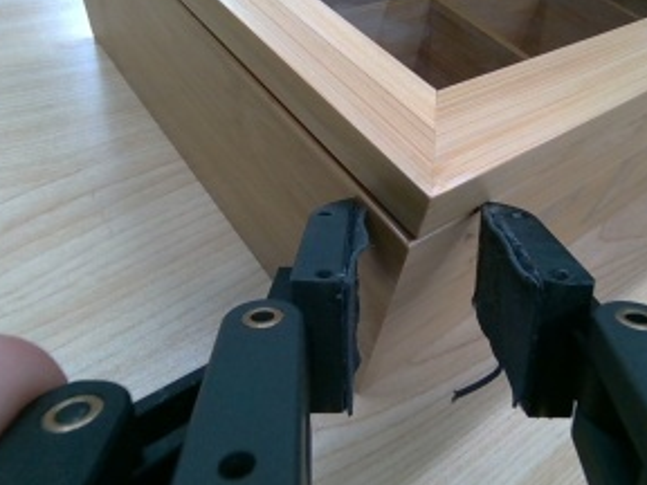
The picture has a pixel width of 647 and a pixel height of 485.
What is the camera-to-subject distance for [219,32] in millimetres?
124

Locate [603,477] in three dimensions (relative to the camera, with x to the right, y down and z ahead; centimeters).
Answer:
(3.7, 3.1, 6.1)

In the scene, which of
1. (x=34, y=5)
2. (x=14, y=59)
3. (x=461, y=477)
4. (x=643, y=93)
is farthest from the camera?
(x=34, y=5)

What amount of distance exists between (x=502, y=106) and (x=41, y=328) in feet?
0.478

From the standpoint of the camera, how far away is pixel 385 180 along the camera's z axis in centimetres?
8.7

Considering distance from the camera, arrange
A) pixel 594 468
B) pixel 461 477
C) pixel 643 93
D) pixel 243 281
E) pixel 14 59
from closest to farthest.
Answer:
pixel 594 468, pixel 643 93, pixel 461 477, pixel 243 281, pixel 14 59

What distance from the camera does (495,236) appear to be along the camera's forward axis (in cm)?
8.4

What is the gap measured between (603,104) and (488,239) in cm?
4.6

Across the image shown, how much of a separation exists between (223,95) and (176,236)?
0.204 ft

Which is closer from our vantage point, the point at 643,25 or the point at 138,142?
the point at 643,25

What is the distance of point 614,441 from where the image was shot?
0.063m

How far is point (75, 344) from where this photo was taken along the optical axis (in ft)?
0.506

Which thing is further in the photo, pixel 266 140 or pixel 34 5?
pixel 34 5

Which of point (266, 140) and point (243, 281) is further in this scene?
point (243, 281)

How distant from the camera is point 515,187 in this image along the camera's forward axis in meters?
0.099

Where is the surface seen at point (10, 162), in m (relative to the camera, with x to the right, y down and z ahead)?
(-0.119, -0.031, 0.198)

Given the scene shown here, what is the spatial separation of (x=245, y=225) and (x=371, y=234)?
0.283 ft

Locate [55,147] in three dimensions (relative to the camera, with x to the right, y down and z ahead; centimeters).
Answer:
(-10.7, -3.9, 20.6)

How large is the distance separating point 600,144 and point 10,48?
264mm

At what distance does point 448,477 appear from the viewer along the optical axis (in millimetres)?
138

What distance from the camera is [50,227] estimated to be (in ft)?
0.591

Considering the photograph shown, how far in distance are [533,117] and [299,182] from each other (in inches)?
2.12

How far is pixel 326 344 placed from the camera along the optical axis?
0.074 metres
